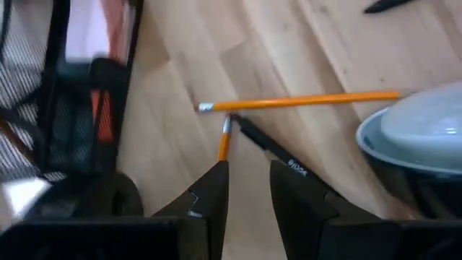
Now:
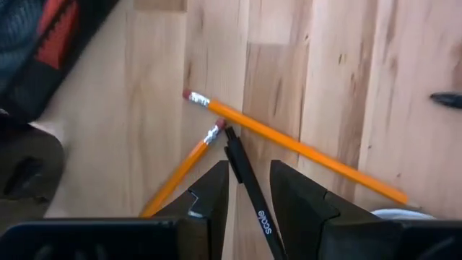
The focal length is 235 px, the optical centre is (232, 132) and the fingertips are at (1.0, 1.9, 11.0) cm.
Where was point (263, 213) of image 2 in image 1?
[293, 161]
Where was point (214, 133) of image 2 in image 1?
[227, 125]
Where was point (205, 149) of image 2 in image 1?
[227, 139]
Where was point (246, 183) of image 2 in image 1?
[269, 148]
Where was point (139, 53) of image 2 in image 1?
[156, 102]
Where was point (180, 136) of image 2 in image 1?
[206, 139]
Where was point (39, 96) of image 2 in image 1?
[109, 163]
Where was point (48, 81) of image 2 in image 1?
[110, 150]
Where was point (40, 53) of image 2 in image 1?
[99, 133]
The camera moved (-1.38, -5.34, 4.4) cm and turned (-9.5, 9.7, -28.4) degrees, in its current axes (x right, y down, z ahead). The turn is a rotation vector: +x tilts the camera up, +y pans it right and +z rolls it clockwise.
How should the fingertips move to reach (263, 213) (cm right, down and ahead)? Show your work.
In image 1: (293, 161)
Lens distortion: small
Without the rotation = (293, 161) rotated by (9.5, -9.7, 28.4) degrees = (242, 138)
Shift in y = 138 − 213 = -75 px
Pixels from centre = 138 − 132 = 6 px
Depth = (focal length × move down − pixels from centre × move ahead) ÷ shift = (235 × (-5.34) − 6 × 4.4) ÷ (-75) = (-1254.9 − 26.4) ÷ (-75) = -1281.3 ÷ (-75) = 17.1 cm
Right of the camera = (x − centre x) × depth ÷ focal length = (263 − 232) × 17.1 ÷ 235 = 2.3 cm
Down from the camera = (y − centre y) × depth ÷ focal length = (213 − 132) × 17.1 ÷ 235 = 5.9 cm
Offset = (right, down, depth) − fingertips = (2.3, 5.9, 17.1) − (1.0, 1.9, 11.0) = (1.3, 4.0, 6.1) cm
Would the fingertips close on that exact spot? no
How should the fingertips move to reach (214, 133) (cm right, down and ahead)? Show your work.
In image 1: (227, 125)
Lens distortion: small
Without the rotation = (227, 125) rotated by (9.5, -9.7, 28.4) degrees = (202, 75)
Shift in y = 75 − 133 = -58 px
Pixels from centre = 75 − 132 = -57 px
Depth = (focal length × move down − pixels from centre × move ahead) ÷ shift = (235 × (-5.34) − (-57) × 4.4) ÷ (-58) = (-1254.9 − (-250.8)) ÷ (-58) = -1004.1 ÷ (-58) = 17.3 cm
Right of the camera = (x − centre x) × depth ÷ focal length = (214 − 232) × 17.3 ÷ 235 = -1.3 cm
Down from the camera = (y − centre y) × depth ÷ focal length = (133 − 132) × 17.3 ÷ 235 = 0.1 cm
Offset = (right, down, depth) − fingertips = (-1.3, 0.1, 17.3) − (1.0, 1.9, 11.0) = (-2.3, -1.8, 6.3) cm
Would the fingertips close on that exact spot? no
